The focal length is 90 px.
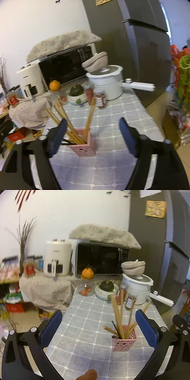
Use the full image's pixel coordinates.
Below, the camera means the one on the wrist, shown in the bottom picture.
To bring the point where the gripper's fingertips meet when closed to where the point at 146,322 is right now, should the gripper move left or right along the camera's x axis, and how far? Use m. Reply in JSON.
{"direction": "right", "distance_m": 0.048}

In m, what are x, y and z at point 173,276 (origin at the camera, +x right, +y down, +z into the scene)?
(0.766, -0.084, 0.628)

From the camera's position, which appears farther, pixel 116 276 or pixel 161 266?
pixel 116 276

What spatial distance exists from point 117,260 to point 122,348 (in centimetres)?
66.3

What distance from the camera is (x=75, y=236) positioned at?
0.524 meters

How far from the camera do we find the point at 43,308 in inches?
27.89

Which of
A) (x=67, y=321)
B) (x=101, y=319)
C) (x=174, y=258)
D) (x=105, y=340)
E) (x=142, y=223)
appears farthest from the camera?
(x=142, y=223)

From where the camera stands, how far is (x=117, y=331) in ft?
0.951

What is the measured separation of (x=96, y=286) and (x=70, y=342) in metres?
0.470

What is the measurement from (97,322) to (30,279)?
2.080ft

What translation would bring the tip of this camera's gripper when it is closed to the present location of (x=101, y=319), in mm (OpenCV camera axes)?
(29, 152, 340)

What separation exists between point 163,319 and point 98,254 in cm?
110.4

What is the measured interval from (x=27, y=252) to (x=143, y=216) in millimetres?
1330

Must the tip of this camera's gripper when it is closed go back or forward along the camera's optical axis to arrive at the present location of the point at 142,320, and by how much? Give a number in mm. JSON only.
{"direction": "back", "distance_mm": 42}

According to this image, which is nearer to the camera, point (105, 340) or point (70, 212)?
point (105, 340)

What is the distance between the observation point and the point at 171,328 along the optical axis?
0.519m

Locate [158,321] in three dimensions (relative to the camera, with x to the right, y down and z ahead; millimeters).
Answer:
(404, 231, 433)

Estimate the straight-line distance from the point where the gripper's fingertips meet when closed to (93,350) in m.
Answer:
0.284

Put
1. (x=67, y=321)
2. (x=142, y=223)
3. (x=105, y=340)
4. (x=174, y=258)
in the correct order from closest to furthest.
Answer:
(x=105, y=340), (x=67, y=321), (x=174, y=258), (x=142, y=223)

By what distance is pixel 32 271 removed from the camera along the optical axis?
2.112 ft

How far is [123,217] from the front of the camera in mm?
869

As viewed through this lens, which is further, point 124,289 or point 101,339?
point 124,289

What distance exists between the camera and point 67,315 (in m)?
0.467

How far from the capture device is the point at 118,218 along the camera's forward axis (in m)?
0.871

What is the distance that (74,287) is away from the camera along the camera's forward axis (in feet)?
2.423

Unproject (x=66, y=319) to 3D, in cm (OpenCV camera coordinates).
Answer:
(-15.5, 18.4, 44.1)

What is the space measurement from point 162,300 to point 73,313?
0.598 meters
